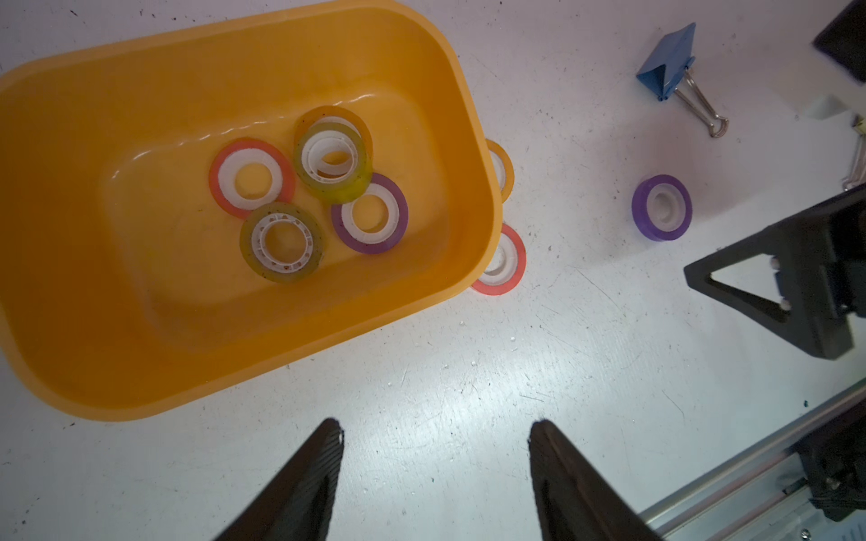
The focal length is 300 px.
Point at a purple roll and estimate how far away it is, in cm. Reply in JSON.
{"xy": [660, 199], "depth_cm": 26.3}
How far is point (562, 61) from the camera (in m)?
0.260
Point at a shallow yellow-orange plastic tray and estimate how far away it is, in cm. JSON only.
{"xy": [142, 318], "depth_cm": 19.6}
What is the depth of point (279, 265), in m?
0.200
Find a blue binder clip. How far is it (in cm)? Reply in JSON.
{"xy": [663, 72], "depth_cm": 26.3}
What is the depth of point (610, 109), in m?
0.265
